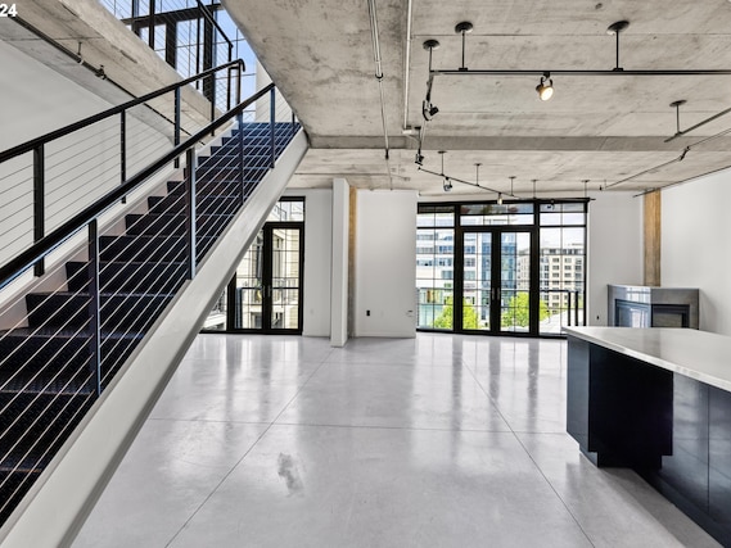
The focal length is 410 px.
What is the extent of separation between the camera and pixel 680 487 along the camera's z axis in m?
2.47

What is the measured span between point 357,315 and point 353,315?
156 millimetres

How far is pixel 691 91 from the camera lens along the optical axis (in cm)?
424

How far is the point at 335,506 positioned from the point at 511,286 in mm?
7867

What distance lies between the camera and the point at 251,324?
9296 mm

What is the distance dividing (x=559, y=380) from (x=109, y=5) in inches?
280

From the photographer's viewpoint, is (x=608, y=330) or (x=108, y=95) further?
(x=108, y=95)

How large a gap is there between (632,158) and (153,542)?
7623mm

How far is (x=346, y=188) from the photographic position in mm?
8255

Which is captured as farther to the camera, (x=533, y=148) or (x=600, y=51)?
(x=533, y=148)

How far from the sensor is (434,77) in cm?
400

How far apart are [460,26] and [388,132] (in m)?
2.67

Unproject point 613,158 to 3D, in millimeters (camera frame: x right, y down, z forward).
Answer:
(3948, -1840, 6486)

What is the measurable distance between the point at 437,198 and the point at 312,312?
399 cm

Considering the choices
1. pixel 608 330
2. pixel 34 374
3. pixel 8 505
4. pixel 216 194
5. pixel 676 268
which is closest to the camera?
pixel 8 505

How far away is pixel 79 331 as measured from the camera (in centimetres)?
229

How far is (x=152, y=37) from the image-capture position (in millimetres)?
5537

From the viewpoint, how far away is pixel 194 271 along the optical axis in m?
2.57

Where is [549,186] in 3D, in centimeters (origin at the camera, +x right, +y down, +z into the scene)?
(396, -188, 880)

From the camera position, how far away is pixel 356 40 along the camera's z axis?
11.2 feet

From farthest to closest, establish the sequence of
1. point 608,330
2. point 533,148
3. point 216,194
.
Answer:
point 533,148, point 216,194, point 608,330

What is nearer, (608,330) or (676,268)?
(608,330)

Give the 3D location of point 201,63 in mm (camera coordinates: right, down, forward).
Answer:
(-2662, -3415, 6683)
